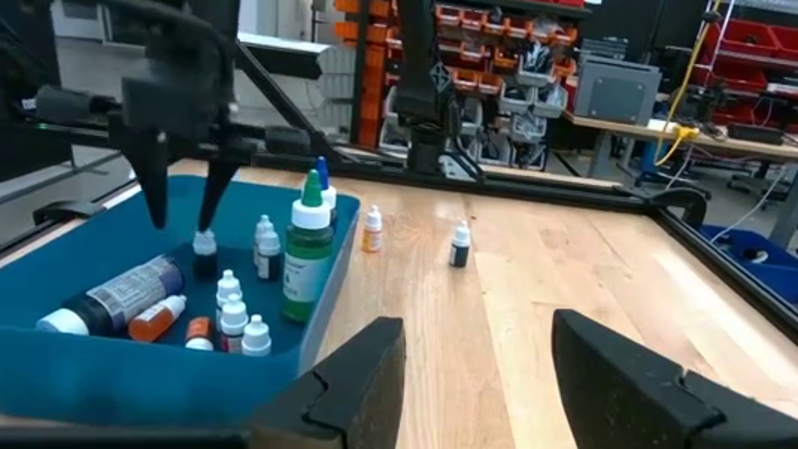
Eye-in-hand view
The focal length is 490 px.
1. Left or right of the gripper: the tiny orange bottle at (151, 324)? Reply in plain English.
Relative to the end effector, the tiny orange bottle at (151, 324) falls on the left.
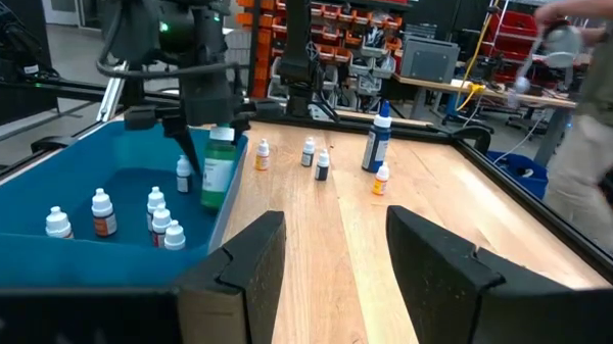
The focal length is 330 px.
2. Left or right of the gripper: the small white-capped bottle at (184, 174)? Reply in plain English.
Relative to the end effector, the small white-capped bottle at (184, 174) falls on the left.
